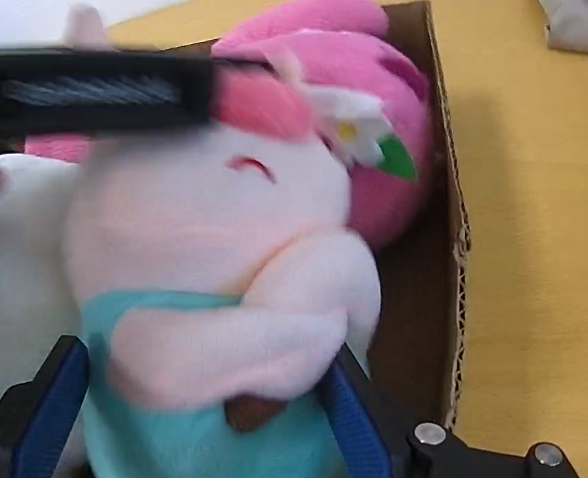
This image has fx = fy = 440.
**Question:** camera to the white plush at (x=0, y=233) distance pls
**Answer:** 14.4 centimeters

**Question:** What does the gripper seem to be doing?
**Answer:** It seems to be picking up a plush toy from a box or putting it into one.

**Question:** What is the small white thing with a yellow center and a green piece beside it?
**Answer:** It is a flower decoration with a green leaf on a plush toy.

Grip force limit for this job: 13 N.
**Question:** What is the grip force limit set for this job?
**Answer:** The grip force limit is 13 N.

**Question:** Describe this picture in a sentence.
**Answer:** A gripper with blue and black fingers is around a pale plush toy with a teal body, among other soft toys in a cardboard box on a yellowish surface.

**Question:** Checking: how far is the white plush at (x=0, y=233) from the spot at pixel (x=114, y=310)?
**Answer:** 8.1 centimeters

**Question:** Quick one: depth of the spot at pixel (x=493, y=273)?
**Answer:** 22.3 centimeters

